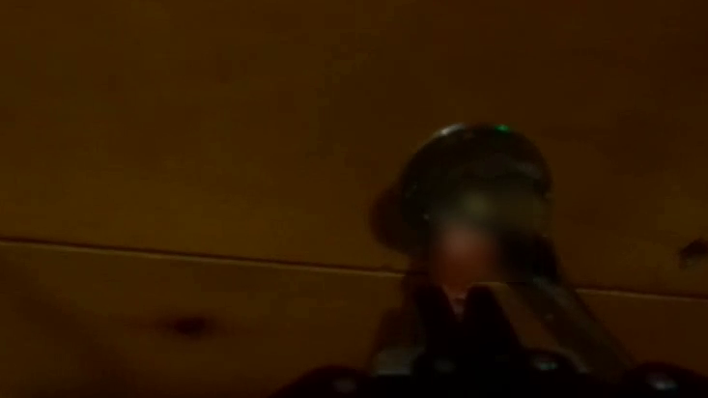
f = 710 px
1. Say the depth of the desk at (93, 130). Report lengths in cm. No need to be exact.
16 cm
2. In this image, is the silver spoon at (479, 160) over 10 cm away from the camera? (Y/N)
Y
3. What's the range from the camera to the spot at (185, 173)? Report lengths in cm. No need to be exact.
17 cm
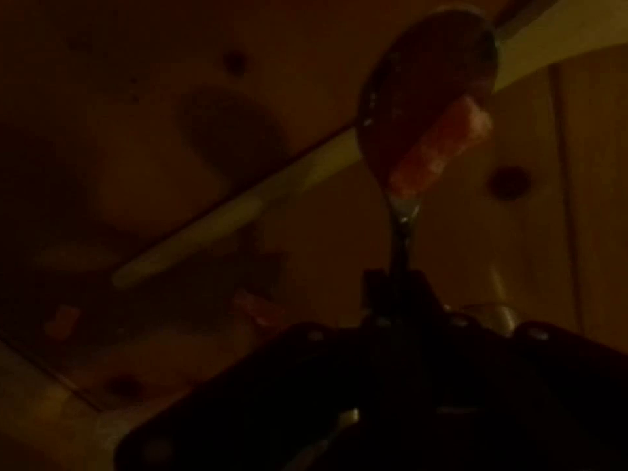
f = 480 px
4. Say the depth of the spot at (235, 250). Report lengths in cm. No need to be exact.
22 cm
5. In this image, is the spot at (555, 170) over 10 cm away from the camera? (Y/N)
Y
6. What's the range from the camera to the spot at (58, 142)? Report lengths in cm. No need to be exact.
19 cm
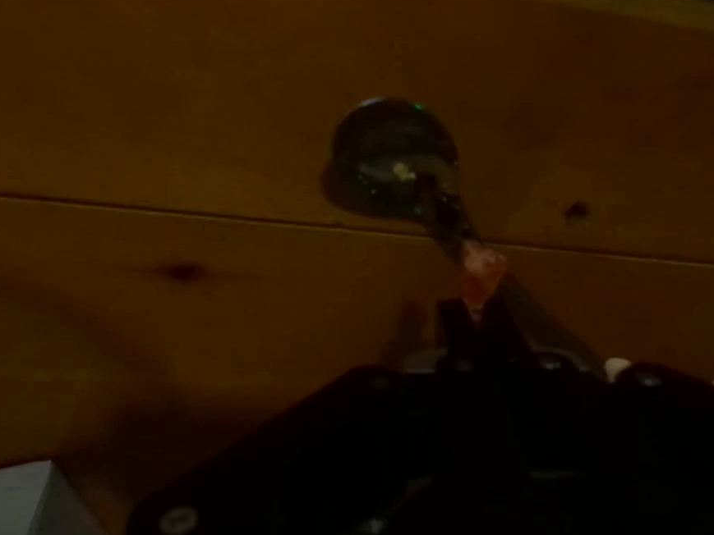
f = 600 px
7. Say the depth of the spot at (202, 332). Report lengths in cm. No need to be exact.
23 cm
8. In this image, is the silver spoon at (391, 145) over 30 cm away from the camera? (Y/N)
N
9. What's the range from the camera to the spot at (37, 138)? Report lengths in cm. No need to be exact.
18 cm
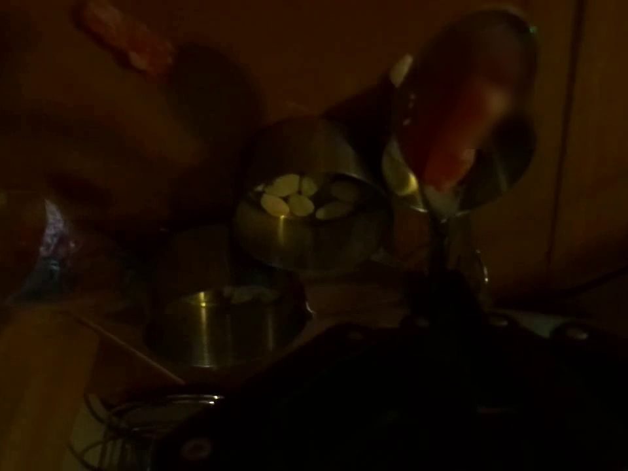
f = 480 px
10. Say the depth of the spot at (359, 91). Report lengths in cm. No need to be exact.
19 cm
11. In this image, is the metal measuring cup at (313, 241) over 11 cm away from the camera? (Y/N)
Y
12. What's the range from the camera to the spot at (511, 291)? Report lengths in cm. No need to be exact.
32 cm
